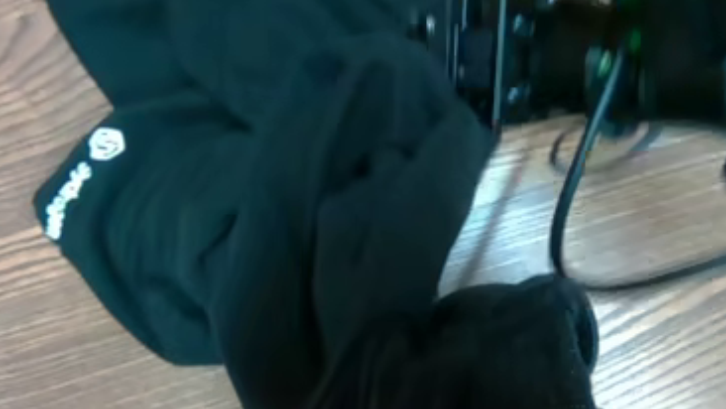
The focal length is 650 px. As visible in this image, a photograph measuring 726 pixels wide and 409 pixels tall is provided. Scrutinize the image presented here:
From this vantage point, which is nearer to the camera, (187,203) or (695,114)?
(695,114)

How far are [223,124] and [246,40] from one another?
0.052 metres

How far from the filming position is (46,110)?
0.429m

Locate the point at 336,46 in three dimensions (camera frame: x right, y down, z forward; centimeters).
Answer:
(-1.4, -9.2, 39.3)

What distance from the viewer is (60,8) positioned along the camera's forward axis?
1.384 ft

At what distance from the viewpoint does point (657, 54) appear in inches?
9.93

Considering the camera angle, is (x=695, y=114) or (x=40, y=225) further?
(x=40, y=225)

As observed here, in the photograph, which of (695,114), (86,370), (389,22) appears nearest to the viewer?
(695,114)

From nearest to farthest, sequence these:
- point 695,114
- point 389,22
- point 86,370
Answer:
point 695,114 < point 389,22 < point 86,370

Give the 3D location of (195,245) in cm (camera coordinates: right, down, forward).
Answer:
(-9.4, 2.4, 38.6)

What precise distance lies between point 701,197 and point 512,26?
20.7cm

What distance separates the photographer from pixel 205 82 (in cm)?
41.1

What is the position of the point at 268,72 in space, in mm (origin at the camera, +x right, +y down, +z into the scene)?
(-54, -77, 403)

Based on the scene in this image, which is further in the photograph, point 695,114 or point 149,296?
point 149,296

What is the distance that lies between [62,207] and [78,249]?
26 mm

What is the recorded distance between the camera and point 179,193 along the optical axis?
15.66 inches

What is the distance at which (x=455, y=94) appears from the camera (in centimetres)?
33.1

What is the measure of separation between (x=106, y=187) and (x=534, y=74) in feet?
0.855

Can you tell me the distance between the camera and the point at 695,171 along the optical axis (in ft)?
1.342

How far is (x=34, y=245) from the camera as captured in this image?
1.406ft

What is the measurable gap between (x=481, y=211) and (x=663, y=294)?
138mm

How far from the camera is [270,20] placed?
40.5 centimetres

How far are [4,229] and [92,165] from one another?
0.236 ft
